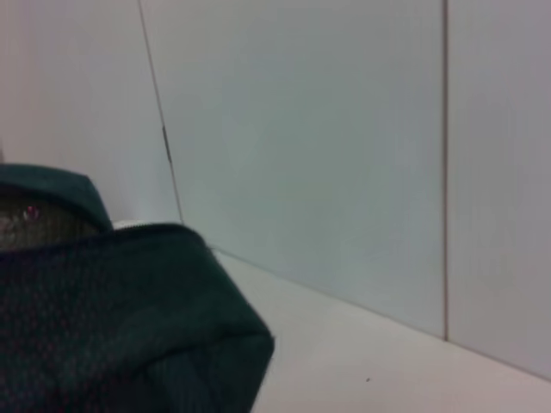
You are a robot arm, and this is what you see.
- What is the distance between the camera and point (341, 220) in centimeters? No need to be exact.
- That's 45cm.
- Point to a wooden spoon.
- This photo doesn't show any wooden spoon.
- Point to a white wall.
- (344, 129)
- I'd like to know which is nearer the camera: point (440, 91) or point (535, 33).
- point (535, 33)
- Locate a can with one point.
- The camera can't see the can from here.
